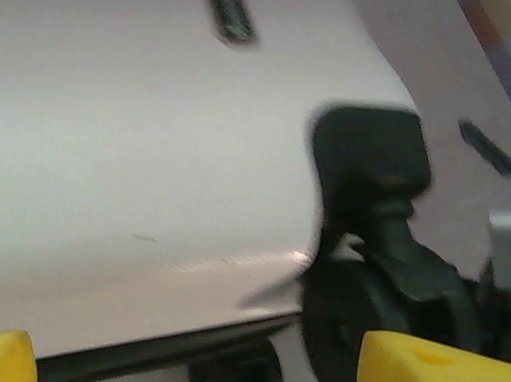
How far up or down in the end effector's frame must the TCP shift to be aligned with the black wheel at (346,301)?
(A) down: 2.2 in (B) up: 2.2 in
A
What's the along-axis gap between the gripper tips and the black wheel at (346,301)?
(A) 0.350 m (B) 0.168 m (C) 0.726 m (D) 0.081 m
D
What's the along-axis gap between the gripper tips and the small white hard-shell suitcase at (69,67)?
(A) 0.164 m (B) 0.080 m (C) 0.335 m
B
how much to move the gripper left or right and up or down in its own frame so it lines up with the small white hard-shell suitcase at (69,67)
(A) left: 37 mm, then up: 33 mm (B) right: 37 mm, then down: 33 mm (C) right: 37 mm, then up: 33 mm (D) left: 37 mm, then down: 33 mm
A
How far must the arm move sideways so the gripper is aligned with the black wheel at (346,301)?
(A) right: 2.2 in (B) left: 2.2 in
A
